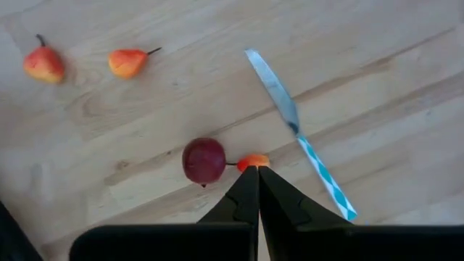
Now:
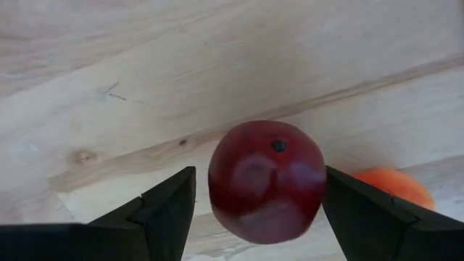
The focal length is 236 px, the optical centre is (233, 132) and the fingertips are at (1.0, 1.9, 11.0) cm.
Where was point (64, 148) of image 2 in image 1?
[113, 161]
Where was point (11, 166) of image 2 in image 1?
[86, 174]
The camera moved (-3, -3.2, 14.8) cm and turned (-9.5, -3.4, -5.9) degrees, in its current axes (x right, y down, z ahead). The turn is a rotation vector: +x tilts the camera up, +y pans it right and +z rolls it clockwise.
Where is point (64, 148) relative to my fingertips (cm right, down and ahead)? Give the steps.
Same point in image 1: (113, 161)
Lens distortion: small
Corrected for the turn = (113, 161) rotated by (9.5, 3.4, 5.9) degrees = (130, 110)
Parallax in x = 130 - 64 = 66 px
Pixels from centre = 130 - 233 = -103 px
Depth = (focal length * move right - pixels from centre * move ahead) / parallax = (236 * (-3) - (-103) * 14.8) / 66 = (-708 - (-1524.4)) / 66 = 816.4 / 66 = 12.4 cm
Right of the camera = (x - centre x) * depth / focal length = (64 - 233) * 12.4 / 236 = -8.9 cm
Down from the camera = (y - centre y) * depth / focal length = (148 - 132) * 12.4 / 236 = 0.8 cm
Offset = (right, down, depth) - fingertips = (-8.9, 0.8, 12.4) - (1.0, 1.9, 11.0) = (-9.9, -1.1, 1.4) cm
Is that point where the fingertips would close? no
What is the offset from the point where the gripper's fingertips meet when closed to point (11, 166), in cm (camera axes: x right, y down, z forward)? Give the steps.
Same point in image 1: (86, 174)
Lens distortion: small
Corrected for the turn = (86, 174) rotated by (9.5, 3.4, 5.9) degrees = (105, 120)
Parallax in x = 105 - 11 = 94 px
Pixels from centre = 105 - 233 = -128 px
Depth = (focal length * move right - pixels from centre * move ahead) / parallax = (236 * (-3) - (-128) * 14.8) / 94 = (-708 - (-1894.4)) / 94 = 1186.4 / 94 = 12.6 cm
Right of the camera = (x - centre x) * depth / focal length = (11 - 233) * 12.6 / 236 = -11.9 cm
Down from the camera = (y - centre y) * depth / focal length = (166 - 132) * 12.6 / 236 = 1.8 cm
Offset = (right, down, depth) - fingertips = (-11.9, 1.8, 12.6) - (1.0, 1.9, 11.0) = (-12.9, -0.1, 1.6) cm
Is that point where the fingertips would close? no
